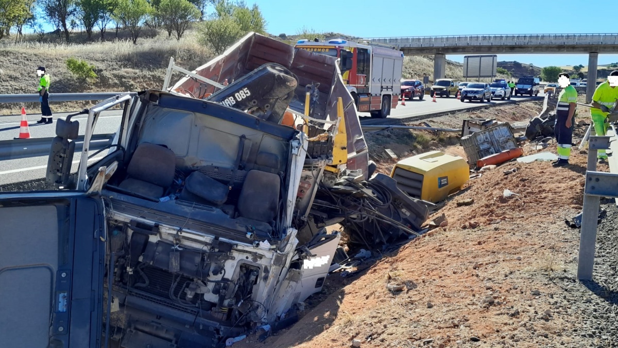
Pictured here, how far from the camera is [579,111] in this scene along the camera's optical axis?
88.9ft

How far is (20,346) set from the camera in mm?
3816

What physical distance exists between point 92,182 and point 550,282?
12.0 ft

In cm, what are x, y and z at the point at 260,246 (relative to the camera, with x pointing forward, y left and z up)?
(473, 40, -60)

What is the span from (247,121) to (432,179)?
19.8ft

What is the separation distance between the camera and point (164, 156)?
5352 millimetres

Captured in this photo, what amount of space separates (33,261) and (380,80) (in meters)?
17.8

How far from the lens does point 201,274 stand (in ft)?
15.3

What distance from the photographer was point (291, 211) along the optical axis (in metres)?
5.28

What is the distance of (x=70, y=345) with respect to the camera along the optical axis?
12.8 ft

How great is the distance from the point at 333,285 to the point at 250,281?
2.40 m

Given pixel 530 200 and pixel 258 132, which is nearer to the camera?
pixel 258 132

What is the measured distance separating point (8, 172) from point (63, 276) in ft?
19.3

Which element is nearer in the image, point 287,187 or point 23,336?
point 23,336

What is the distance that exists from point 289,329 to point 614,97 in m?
7.59

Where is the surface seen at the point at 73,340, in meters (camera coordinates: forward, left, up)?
(3.90, 1.59, -1.12)

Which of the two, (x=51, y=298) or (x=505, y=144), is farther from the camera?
(x=505, y=144)

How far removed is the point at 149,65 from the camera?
3331cm

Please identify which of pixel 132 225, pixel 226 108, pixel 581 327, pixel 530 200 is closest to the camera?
pixel 581 327

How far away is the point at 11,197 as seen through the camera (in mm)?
3980

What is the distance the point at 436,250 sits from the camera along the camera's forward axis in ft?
22.2

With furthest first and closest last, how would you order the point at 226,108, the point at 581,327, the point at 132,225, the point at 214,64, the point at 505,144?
the point at 505,144
the point at 214,64
the point at 226,108
the point at 132,225
the point at 581,327

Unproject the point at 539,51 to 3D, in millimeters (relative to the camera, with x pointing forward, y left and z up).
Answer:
(60094, -24023, 12723)
